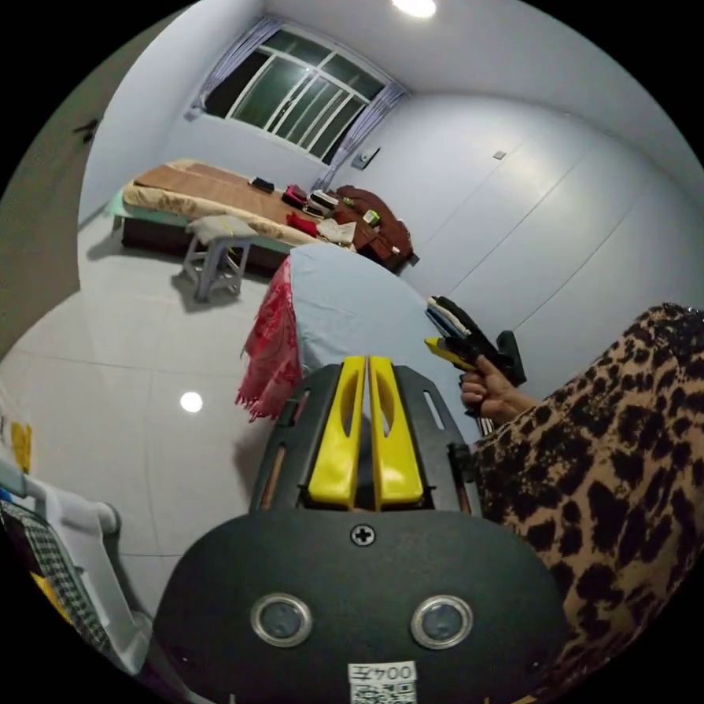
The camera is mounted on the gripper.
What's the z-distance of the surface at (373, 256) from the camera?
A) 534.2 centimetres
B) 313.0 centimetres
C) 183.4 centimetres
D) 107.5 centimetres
C) 183.4 centimetres
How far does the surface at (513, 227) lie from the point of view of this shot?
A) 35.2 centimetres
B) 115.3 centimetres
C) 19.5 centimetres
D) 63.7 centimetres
B) 115.3 centimetres
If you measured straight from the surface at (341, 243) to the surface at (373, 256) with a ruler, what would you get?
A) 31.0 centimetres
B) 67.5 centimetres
A) 31.0 centimetres
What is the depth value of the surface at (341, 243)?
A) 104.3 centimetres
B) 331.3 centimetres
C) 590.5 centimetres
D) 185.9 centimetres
D) 185.9 centimetres
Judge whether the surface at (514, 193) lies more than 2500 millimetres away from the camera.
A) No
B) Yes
A) No
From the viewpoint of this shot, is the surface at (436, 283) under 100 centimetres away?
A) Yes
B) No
B) No
